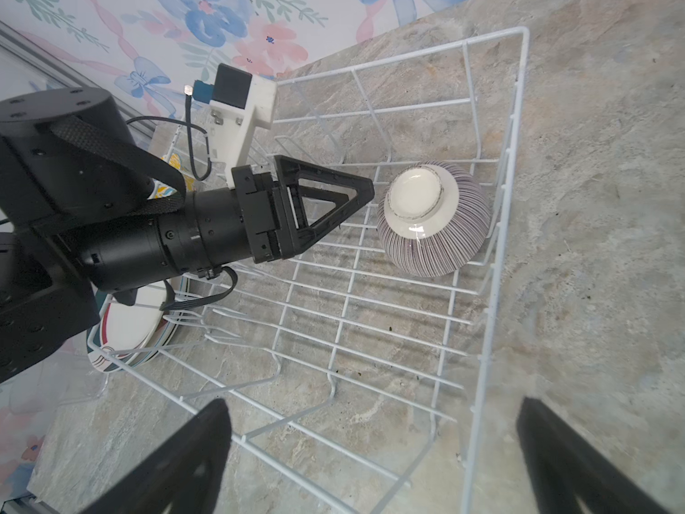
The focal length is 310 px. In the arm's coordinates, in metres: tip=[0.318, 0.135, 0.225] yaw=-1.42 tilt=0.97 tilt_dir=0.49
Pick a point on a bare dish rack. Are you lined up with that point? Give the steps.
Bare dish rack: at (323, 317)
Spot straight below the gripper: (475, 397)
Error right in the picture ≈ -0.164 m
Error up in the picture ≈ 0.079 m
Picture right, in the arm's axes = (cos(yaw), sin(yaw)) = (cos(-1.42), sin(-1.42)) = (0.150, -0.989)
Picture up, in the arm's axes = (-sin(yaw), cos(yaw)) = (0.989, 0.150)
Move = error right · picture right + error up · picture up = -0.164 · (0.150, -0.989) + 0.079 · (0.989, 0.150) = (0.054, 0.174) m
Goal = tip + move = (0.318, 0.135) + (0.054, 0.174) = (0.372, 0.309) m
Length of the move = √(0.054² + 0.174²) = 0.182 m
Lined up (within 0.02 m)? 0.182 ≥ 0.02, so no
